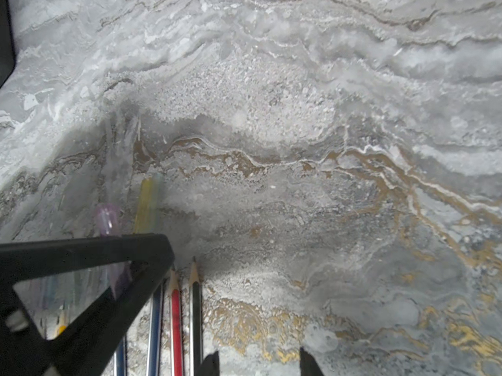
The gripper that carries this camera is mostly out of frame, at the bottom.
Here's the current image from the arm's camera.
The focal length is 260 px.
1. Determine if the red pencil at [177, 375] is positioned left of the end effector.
yes
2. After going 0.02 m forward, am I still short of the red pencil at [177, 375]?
yes
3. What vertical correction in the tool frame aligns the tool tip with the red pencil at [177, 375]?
0.069 m down
